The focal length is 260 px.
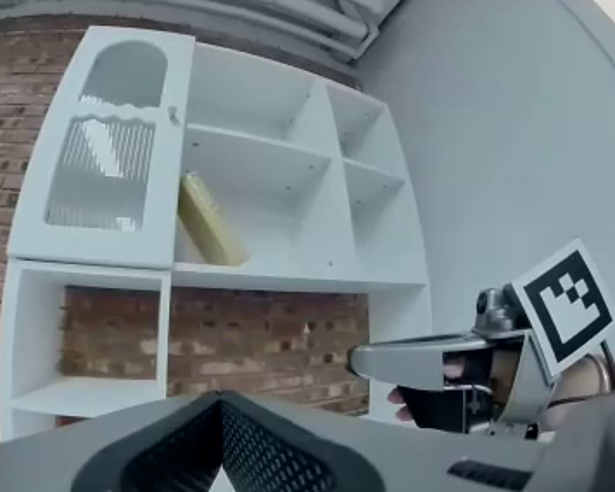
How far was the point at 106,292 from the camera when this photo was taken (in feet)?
1.83

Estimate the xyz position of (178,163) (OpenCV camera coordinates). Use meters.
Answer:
(-0.240, -0.167, 0.450)

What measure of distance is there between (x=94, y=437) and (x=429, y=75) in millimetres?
1564

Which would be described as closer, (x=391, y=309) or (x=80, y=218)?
(x=80, y=218)

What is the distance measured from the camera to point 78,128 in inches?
14.25

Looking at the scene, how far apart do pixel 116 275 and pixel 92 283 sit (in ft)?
0.57

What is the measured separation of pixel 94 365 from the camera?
49.4 cm

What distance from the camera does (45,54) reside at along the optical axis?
577 millimetres

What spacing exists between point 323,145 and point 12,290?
807 mm

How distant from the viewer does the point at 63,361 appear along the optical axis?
0.45 metres

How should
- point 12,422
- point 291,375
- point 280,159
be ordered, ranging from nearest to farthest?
point 12,422 → point 280,159 → point 291,375

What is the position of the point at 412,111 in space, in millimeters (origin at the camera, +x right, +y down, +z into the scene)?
(540, -652, 1255)

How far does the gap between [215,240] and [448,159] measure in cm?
105.9

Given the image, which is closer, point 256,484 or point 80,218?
point 256,484

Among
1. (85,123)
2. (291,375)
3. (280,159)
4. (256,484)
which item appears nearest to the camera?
(256,484)

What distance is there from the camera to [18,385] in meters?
0.22

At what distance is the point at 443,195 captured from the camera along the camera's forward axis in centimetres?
112.1

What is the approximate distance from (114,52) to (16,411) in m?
0.82

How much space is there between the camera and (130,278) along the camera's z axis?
15.12 inches

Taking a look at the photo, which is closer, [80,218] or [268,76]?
[80,218]

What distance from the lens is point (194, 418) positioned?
7.4 cm

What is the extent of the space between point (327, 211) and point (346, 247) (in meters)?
0.12

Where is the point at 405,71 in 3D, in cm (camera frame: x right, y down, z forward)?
(55.3, -89.3, 127.3)
